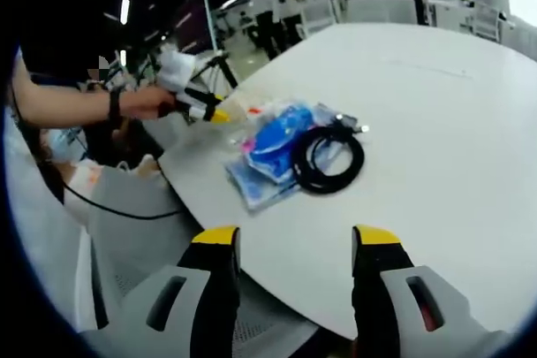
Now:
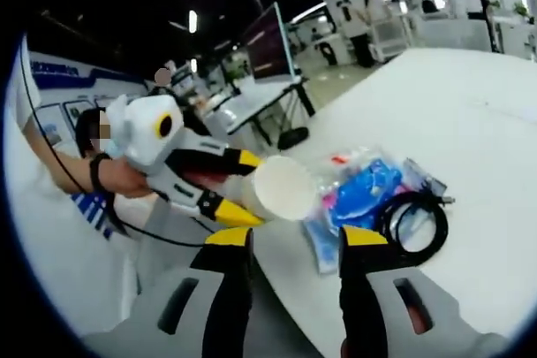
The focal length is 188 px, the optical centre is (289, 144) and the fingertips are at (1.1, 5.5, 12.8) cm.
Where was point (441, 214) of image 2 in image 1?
[356, 144]
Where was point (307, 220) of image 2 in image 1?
[230, 164]
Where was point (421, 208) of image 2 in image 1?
[335, 140]
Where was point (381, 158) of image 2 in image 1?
[294, 105]
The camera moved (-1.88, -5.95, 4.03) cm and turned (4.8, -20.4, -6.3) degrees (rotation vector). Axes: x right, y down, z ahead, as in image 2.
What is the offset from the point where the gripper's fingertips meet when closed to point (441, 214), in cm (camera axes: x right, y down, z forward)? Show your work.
Match in image 1: (356, 144)
Lens distortion: too large to triangulate
Depth by eye ≈ 17.2 cm
Right of the camera ≈ 19.8 cm
Down from the camera ≈ 9.2 cm
Offset = (right, down, depth) − fingertips = (19.8, 9.2, 17.2) − (1.1, 5.5, 12.8) = (18.7, 3.7, 4.4) cm
Between the fingers? no
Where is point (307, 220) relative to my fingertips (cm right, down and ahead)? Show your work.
Match in image 1: (230, 164)
Lens distortion: too large to triangulate
Depth by eye ≈ 26.9 cm
Right of the camera ≈ 2.8 cm
Down from the camera ≈ 11.7 cm
Offset = (right, down, depth) − fingertips = (2.8, 11.7, 26.9) − (1.1, 5.5, 12.8) = (1.7, 6.2, 14.1) cm
Between the fingers? no
